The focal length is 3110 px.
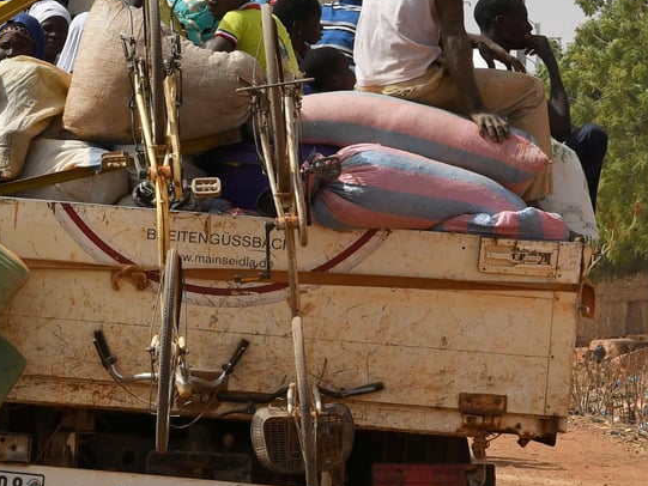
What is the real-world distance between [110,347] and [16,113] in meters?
1.33

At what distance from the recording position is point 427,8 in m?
10.9

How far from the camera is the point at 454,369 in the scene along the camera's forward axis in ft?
30.5

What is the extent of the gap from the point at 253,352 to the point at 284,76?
3.26 feet

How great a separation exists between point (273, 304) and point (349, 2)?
736cm

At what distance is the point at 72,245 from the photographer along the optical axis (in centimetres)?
916

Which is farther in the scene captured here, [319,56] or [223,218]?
[319,56]

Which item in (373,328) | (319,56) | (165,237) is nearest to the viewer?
(165,237)

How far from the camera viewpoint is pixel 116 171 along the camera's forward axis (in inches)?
400

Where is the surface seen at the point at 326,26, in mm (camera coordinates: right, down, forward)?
(11, -1023, 14733)

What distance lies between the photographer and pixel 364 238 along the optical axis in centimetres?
929

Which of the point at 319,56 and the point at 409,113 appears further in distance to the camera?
the point at 319,56

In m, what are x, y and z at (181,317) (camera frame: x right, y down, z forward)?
(-0.42, 0.22, 9.14)

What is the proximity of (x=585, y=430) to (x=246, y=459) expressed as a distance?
20181 millimetres

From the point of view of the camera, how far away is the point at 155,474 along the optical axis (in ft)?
31.2

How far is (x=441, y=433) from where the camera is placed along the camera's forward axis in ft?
30.8

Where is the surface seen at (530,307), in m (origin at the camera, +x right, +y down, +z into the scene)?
(0.61, 0.19, 9.31)

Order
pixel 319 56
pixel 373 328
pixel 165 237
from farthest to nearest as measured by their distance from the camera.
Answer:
pixel 319 56
pixel 373 328
pixel 165 237

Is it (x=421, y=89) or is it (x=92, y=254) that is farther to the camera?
(x=421, y=89)

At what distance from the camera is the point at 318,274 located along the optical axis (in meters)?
9.22

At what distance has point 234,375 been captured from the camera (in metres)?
9.25

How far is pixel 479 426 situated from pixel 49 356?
1.31 meters

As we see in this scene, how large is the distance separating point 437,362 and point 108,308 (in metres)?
1.00
